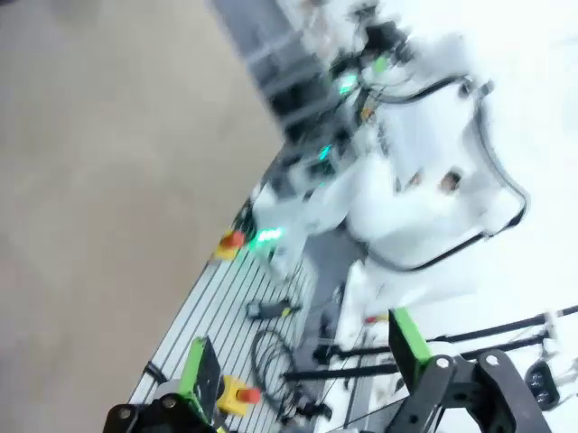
Of the point at 30,118 and the red button at 253,395, the one in front from the camera's view is the point at 30,118.
Depth-wise, of the point at 482,368 and the point at 301,98, the nearer is the point at 482,368.
From the viewpoint of this photo, the point at 356,314 is 126.9 centimetres away.
Going straight from the point at 301,98 to the red button at 253,395 covers 245.8 centimetres.
Measured from the camera, the point at 181,336 is 67.8 centimetres away.
Measured from the camera, the point at 253,419 is 77.6 centimetres away.
Looking through the camera, the point at 209,170 is about 67.9 centimetres away.
